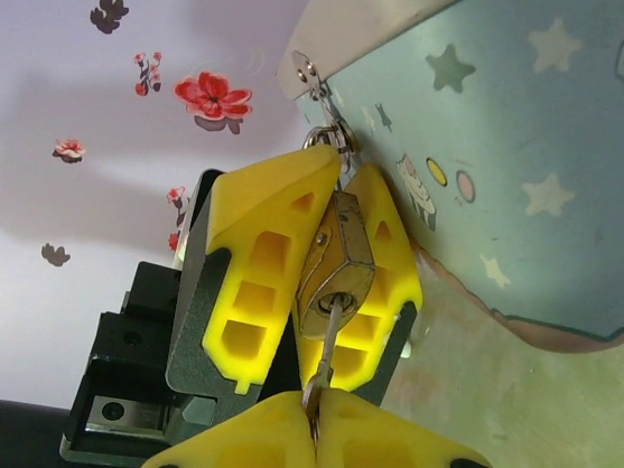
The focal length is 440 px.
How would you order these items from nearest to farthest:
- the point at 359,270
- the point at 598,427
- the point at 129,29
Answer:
the point at 359,270
the point at 598,427
the point at 129,29

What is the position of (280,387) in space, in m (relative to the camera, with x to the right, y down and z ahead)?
(-0.010, 0.050, 0.141)

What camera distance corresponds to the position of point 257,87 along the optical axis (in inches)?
27.02

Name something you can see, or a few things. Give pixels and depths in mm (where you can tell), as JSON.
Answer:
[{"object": "key", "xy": [329, 338], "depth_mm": 101}, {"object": "cartoon tin", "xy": [528, 141]}]

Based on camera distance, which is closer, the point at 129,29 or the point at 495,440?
the point at 495,440

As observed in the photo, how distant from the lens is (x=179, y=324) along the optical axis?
0.108 meters

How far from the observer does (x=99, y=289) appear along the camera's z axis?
678 mm

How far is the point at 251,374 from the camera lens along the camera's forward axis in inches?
4.40

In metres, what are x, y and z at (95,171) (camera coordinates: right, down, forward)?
(-0.330, -0.095, 0.661)

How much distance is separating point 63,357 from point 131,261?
0.620 feet

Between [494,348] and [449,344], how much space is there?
46mm

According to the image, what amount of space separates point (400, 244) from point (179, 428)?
0.249ft

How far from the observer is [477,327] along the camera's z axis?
25.3 centimetres

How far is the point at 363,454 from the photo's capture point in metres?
0.071

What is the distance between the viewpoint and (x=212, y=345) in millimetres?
107

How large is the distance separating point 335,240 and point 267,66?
644 mm

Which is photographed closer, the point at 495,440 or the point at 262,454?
the point at 262,454

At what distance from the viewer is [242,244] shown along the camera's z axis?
0.104 meters
